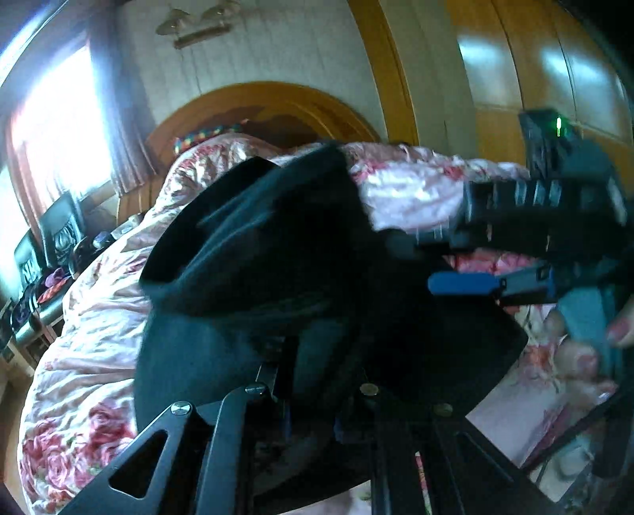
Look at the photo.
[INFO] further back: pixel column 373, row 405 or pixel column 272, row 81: pixel column 272, row 81
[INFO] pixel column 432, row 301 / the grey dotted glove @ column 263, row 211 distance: not in this picture
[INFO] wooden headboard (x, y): column 277, row 103
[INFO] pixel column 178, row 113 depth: 4.2 ft
